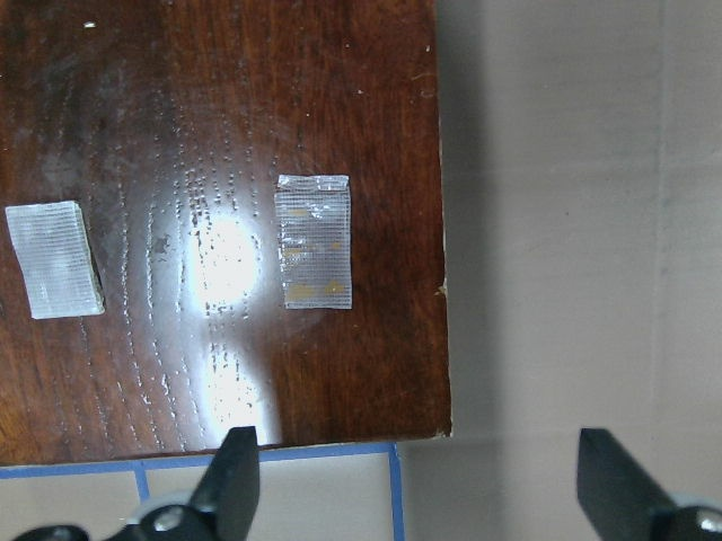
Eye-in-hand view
Could you estimate how far pixel 55,315 is from the camera?
Approx. 23.9 centimeters
please estimate depth for pixel 606,206
Approx. 41.8 centimeters
Pixel 668,419 or pixel 282,311: which one is farther away from the camera?
Pixel 668,419
How far would I have to move to get from pixel 351,521 to pixel 151,167 in a straight line?
Approx. 37.9 centimeters
Report the depth value at pixel 151,167.
Approx. 22.7 centimeters
Give me the direct distance from pixel 36,329 to pixel 282,311.
Approx. 11.4 centimeters
Could you figure out which of pixel 36,329 and pixel 351,521 is farther away?
Pixel 351,521
Please determine how far apart pixel 55,315 and pixel 668,419 are.
Approx. 47.7 centimeters
